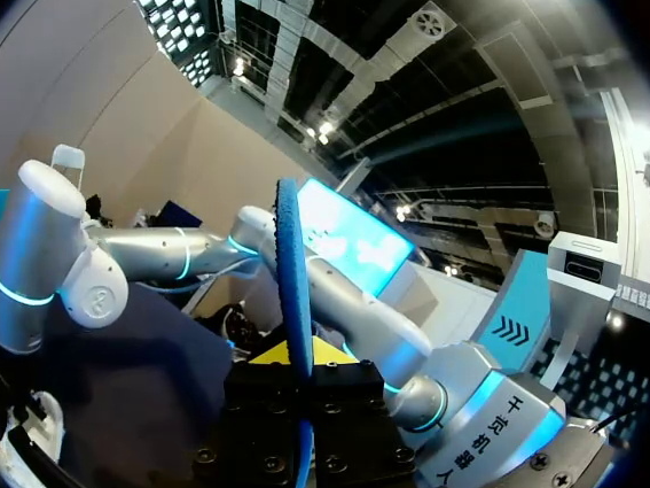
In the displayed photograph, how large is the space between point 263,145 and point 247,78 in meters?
7.719

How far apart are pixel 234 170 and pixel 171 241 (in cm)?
202.4

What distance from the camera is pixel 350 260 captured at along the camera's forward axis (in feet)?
5.945

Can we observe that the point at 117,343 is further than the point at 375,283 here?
No

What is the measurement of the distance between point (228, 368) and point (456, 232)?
878.6cm

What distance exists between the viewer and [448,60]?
3.291 meters

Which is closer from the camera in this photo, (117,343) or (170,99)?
(117,343)

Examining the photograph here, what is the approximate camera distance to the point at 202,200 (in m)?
2.114

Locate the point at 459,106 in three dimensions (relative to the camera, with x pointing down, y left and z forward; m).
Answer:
(-3.021, -3.036, 4.148)

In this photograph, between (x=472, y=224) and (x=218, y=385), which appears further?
(x=472, y=224)

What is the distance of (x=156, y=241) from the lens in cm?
32.9

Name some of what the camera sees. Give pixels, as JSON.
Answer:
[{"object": "insole", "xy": [296, 263]}]

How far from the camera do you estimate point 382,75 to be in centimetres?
411.5

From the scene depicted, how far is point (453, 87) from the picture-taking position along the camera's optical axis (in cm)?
383.2

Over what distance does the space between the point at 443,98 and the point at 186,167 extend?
527.9 centimetres

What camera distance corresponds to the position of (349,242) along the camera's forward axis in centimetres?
183.8

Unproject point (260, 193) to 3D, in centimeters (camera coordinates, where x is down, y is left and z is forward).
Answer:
(-47.8, 60.2, 220.4)

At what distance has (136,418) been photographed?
0.307 meters
